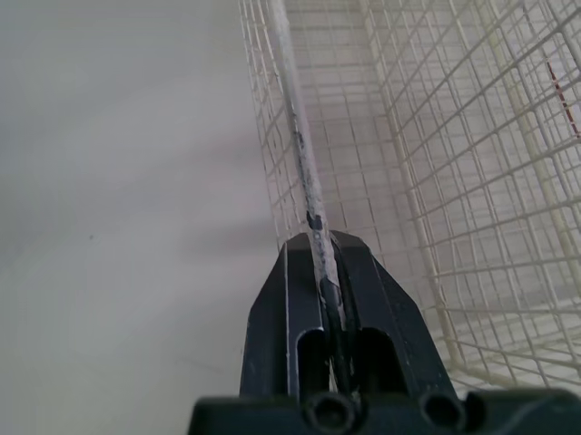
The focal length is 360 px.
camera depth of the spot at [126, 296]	158 millimetres
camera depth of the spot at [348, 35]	206 millimetres
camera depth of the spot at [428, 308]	175 millimetres
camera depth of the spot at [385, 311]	65 millimetres
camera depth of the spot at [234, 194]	175 millimetres
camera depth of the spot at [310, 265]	74 millimetres
